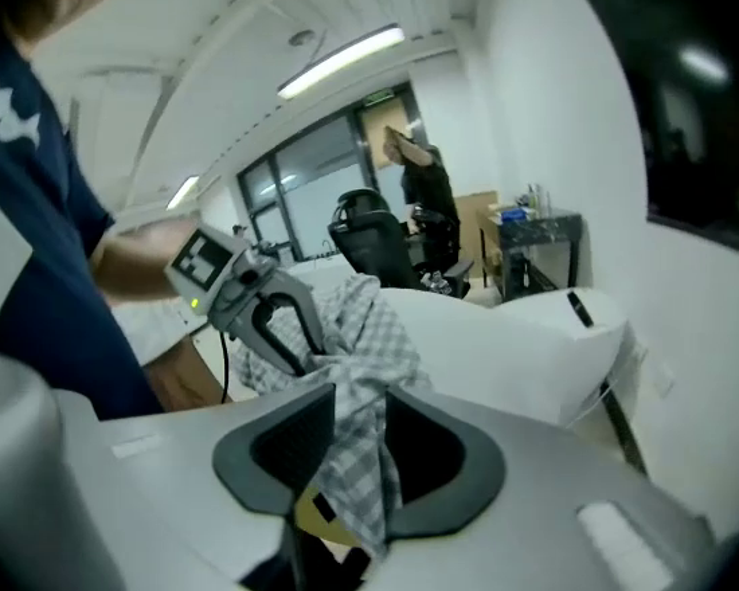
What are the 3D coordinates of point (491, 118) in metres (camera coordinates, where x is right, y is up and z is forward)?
(1.189, 1.682, 1.395)

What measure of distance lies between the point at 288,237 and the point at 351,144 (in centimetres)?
194.0

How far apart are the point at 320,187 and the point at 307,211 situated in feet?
1.56

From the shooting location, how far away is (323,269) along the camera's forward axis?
265.0cm

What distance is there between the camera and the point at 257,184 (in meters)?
3.23

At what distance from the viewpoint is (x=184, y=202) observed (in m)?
3.15

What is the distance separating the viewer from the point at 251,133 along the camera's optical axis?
7.710ft

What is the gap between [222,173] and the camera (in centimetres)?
291.9

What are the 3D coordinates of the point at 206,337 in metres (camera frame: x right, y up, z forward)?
(-2.836, -0.767, 2.930)

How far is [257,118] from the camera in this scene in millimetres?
2086

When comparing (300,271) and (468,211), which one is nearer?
(468,211)

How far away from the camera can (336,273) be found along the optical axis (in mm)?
2590

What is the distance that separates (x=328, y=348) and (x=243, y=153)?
3965 mm

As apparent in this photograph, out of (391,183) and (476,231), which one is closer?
(476,231)

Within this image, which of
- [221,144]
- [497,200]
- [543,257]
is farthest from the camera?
[221,144]

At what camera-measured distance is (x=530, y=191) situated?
1.26m

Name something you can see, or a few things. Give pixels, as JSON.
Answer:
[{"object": "cloth", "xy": [368, 333]}]

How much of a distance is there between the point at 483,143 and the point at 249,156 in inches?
140.92
